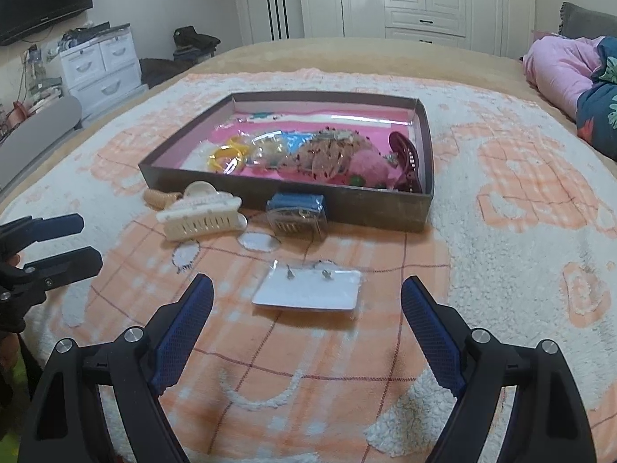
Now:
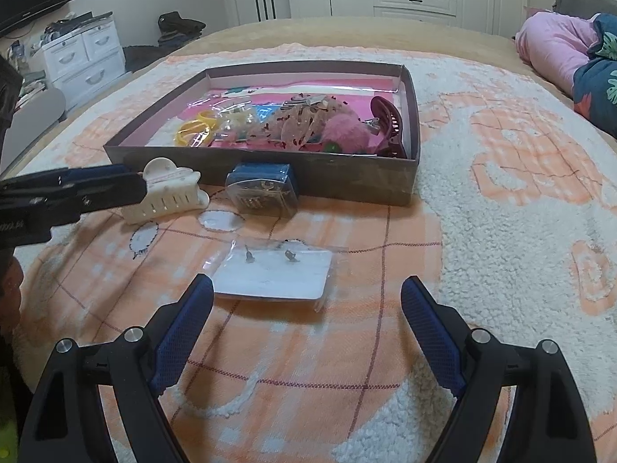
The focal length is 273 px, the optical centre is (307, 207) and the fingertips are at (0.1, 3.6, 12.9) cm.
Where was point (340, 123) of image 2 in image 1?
[364, 158]
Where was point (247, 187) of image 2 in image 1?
[285, 214]
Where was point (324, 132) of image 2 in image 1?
[350, 166]
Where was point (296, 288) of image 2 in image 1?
[330, 301]
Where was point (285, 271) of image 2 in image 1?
[321, 287]
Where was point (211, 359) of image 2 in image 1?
[260, 360]
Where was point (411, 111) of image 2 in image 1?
[426, 146]
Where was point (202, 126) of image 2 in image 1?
[234, 151]
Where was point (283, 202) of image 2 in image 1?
[317, 228]
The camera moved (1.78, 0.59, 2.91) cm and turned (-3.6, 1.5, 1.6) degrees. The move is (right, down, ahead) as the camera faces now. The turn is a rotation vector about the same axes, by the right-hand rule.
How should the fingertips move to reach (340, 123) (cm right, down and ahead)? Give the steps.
Match in image 1: (364, 158)
Lens distortion: small
With the camera's turn undone = (364, 158) rotated by (3.6, -1.5, -1.6) degrees = (356, 139)
Disparity in x = 356 − 340 = 16 px
Pixels from centre = 356 − 307 = 49 px
Depth = (focal length × move right − pixels from centre × move ahead) / disparity = (273 × 1.78 − 49 × 2.91) / 16 = (485.94 − 142.59) / 16 = 343.35 / 16 = 21.5 cm
Right of the camera ≈ 2.7 cm
Down from the camera ≈ -6.9 cm
From the fingertips = (right, down, depth) − fingertips = (2.7, -6.9, 21.5) − (0.1, 3.6, 12.9) = (2.6, -10.5, 8.6) cm
Would closing now pinch that exact spot? no
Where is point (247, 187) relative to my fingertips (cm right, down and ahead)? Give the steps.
Match in image 1: (285, 214)
Lens distortion: small
With the camera's turn undone = (285, 214) rotated by (3.6, -1.5, -1.6) degrees = (278, 198)
Disparity in x = 278 − 247 = 31 px
Pixels from centre = 278 − 307 = -29 px
Depth = (focal length × move right − pixels from centre × move ahead) / disparity = (273 × 1.78 − (-29) × 2.91) / 31 = (485.94 − (-84.39)) / 31 = 570.33 / 31 = 18.4 cm
Right of the camera = (x − centre x) × depth / focal length = (247 − 307) × 18.4 / 273 = -4.0 cm
Down from the camera = (y − centre y) × depth / focal length = (187 − 207) × 18.4 / 273 = -1.3 cm
From the fingertips = (right, down, depth) − fingertips = (-4.0, -1.3, 18.4) − (0.1, 3.6, 12.9) = (-4.1, -4.9, 5.5) cm
Would closing now pinch that exact spot? no
